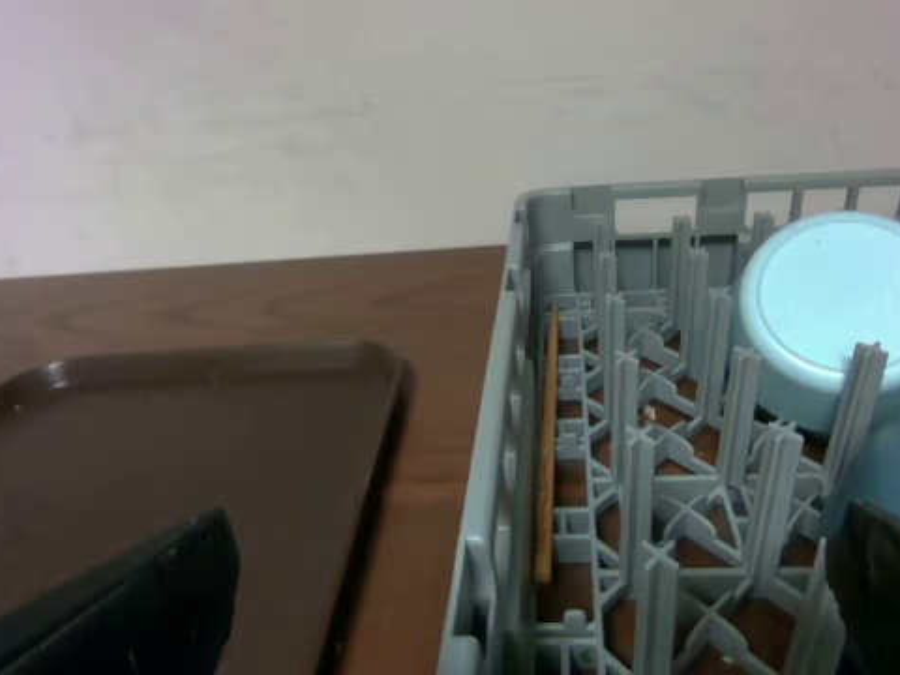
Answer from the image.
1. does the gripper need to shift left to line up with the light-blue bowl at column 850, row 308
1) Yes
2) No
2)
2. Gripper needs to go left or right to reach the wooden stick at column 548, row 449?
1) right
2) left
1)
3. What is the remaining forward travel for the fingers to reach the light-blue bowl at column 850, row 308?
1) 10 centimetres
2) 20 centimetres
2)
4. would 13 centimetres of forward travel leave the gripper short of the wooden stick at column 548, row 449
1) No
2) Yes
2)
